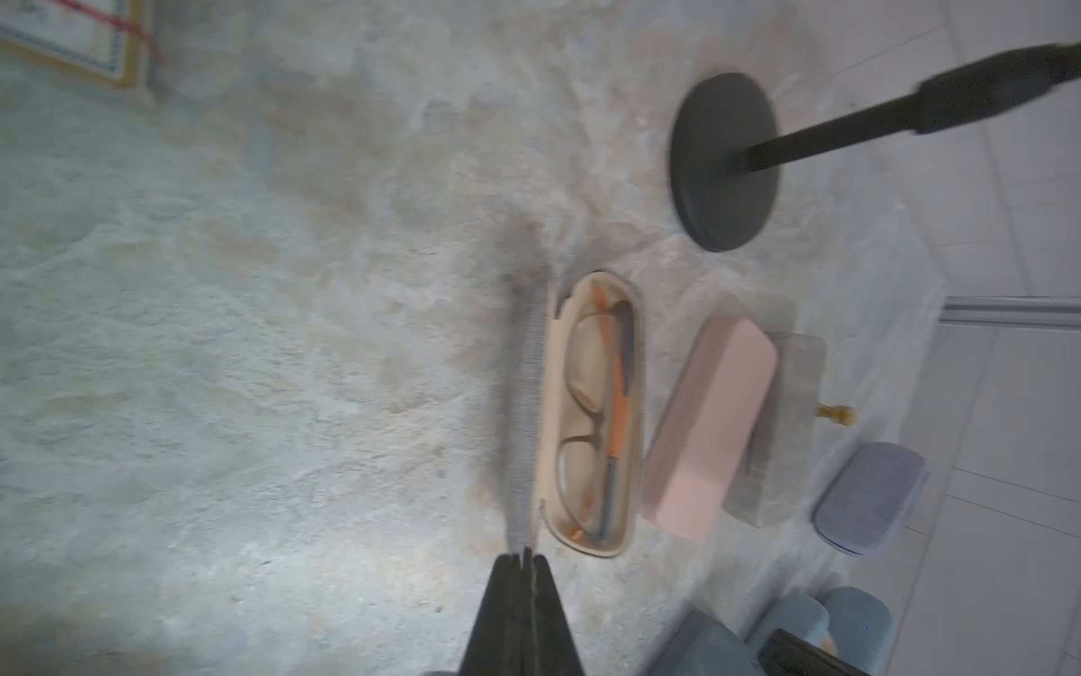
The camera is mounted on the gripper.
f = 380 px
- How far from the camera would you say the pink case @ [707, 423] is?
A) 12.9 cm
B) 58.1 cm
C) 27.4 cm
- C
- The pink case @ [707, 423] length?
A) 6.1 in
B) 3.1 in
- A
